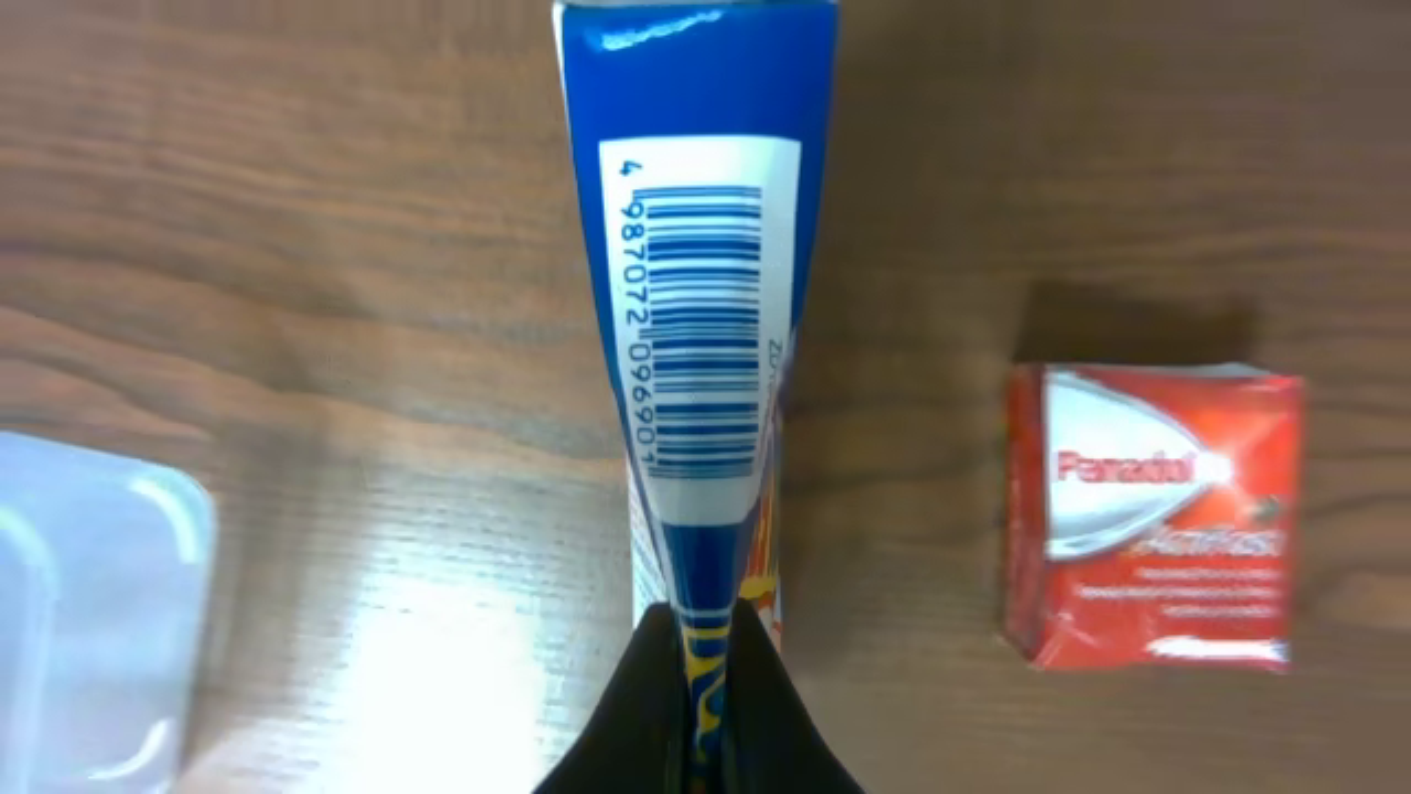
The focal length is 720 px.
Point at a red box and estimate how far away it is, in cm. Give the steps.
Position in the image: (1149, 514)
Edges: (1151, 663), (1154, 368)
Size in pixels = sqrt((1154 - 1151)^2 + (663 - 368)^2) = 295 px
Real size ≈ 8.0 cm
Distance = focal length * real size / size in pixels = 720 * 8.0 / 295 = 19.5 cm
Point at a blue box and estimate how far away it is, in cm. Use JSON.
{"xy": [688, 331], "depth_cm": 7.5}
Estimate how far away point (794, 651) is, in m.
0.235
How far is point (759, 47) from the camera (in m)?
0.072
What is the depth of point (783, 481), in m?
0.231
